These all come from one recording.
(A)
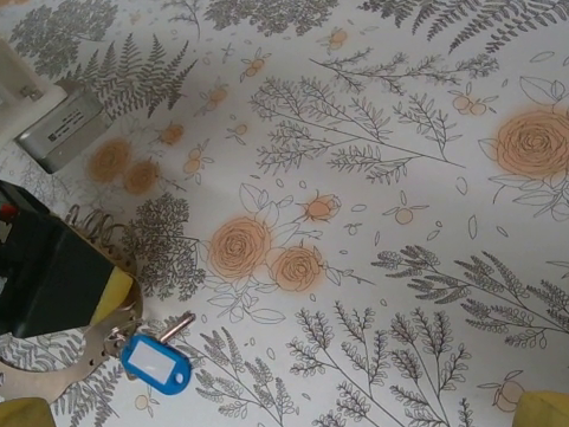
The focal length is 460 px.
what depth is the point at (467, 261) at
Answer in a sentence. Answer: Relative to the camera, the point at (467, 261) sits at a depth of 8.9 inches.
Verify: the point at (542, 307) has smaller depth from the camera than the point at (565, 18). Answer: yes
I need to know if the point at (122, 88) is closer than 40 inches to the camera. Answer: yes
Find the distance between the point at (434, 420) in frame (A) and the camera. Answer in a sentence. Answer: The estimated depth of the point at (434, 420) in frame (A) from the camera is 7.8 inches.
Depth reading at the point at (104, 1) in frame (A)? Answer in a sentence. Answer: In camera coordinates, the point at (104, 1) in frame (A) has a depth of 18.6 inches.
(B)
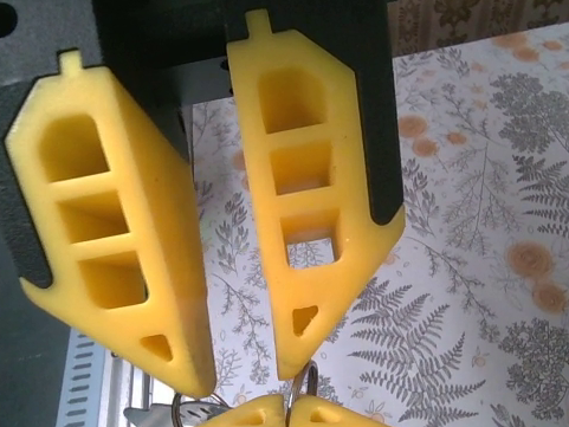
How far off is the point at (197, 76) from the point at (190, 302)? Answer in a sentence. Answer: The Euclidean distance from the point at (190, 302) to the point at (197, 76) measures 2.4 inches.
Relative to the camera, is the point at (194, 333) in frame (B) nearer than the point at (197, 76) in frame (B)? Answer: yes
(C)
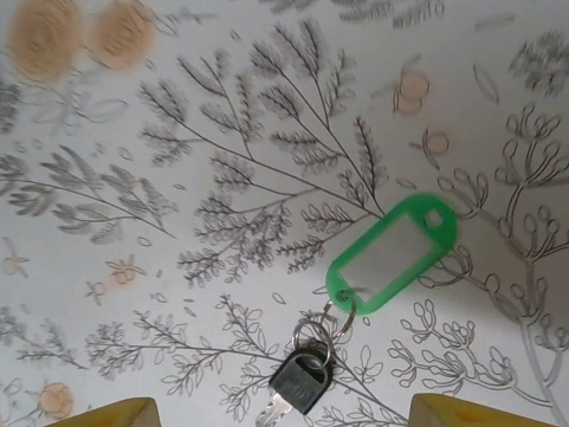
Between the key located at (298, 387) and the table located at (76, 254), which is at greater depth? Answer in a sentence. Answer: In terms of distance to the camera, between the key located at (298, 387) and the table located at (76, 254) the larger belongs to the table.
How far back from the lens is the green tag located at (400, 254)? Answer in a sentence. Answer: The distance between the lens and the green tag located at (400, 254) is 6.0 inches.
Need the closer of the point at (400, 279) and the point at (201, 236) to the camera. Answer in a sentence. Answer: Between the point at (400, 279) and the point at (201, 236), the one closer to the camera is the point at (400, 279).
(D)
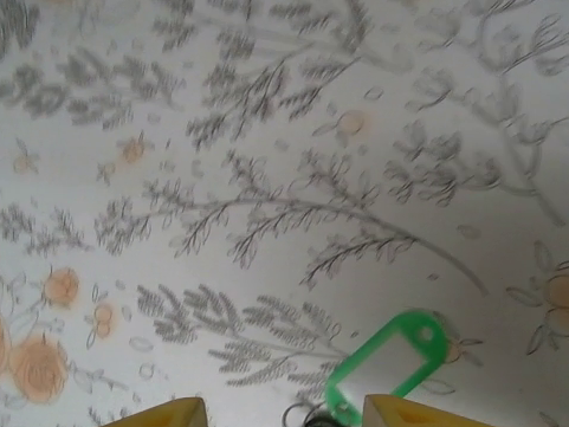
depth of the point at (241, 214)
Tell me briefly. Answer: The point at (241, 214) is at a depth of 7.3 inches.
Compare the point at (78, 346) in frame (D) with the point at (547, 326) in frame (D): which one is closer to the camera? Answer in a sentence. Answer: Looking at the point at (78, 346) in frame (D) and the point at (547, 326) in frame (D), the camera sits closer to the point at (547, 326) in frame (D).
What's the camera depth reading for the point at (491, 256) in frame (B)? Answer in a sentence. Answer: The distance from the camera to the point at (491, 256) in frame (B) is 17.3 inches.
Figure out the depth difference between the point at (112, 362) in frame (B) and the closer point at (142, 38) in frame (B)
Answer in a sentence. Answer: With the point at (142, 38) in frame (B) set to zero depth, the point at (112, 362) in frame (B) sits at 12.7 inches.
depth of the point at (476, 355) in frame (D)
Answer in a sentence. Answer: The distance from the camera to the point at (476, 355) in frame (D) is 6.0 inches.
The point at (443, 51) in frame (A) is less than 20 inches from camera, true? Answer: yes
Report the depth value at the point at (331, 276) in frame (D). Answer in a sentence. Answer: From where the picture was taken, the point at (331, 276) in frame (D) is about 6.7 inches away.
